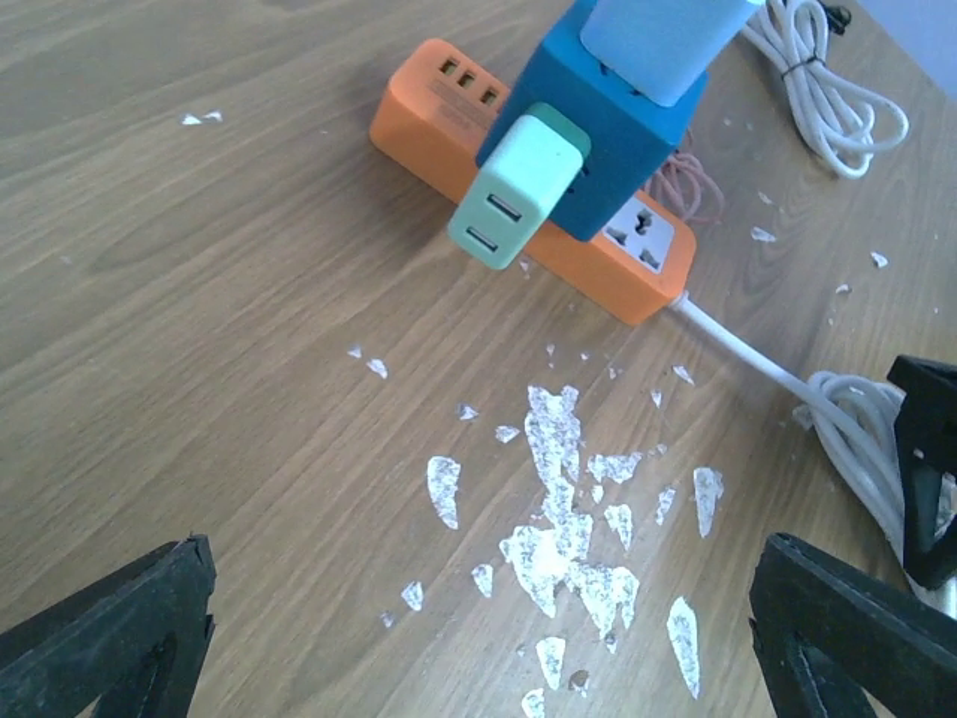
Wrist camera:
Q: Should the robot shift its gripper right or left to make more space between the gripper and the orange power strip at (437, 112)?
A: right
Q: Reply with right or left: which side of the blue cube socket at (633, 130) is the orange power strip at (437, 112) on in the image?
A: left
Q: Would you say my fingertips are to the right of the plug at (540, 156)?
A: no
